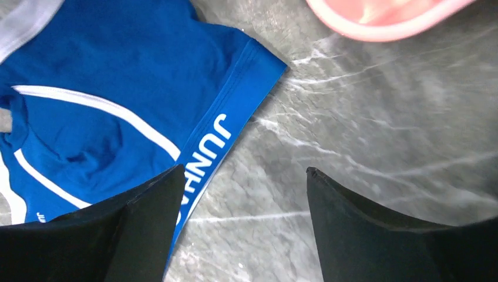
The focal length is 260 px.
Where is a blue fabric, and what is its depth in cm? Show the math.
Position in the image: (130, 52)
Opposite edges: (16, 51), (211, 176)
Apparent size = √((211 − 16)² + (176 − 51)²) = 232 px
Physical size ≈ 17.3 cm
Distance from the camera = focal length × physical size ÷ apparent size = 260 × 17.3 ÷ 232 = 19.4 cm
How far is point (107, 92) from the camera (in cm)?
20.6
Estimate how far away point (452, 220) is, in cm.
18.0
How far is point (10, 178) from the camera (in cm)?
24.9
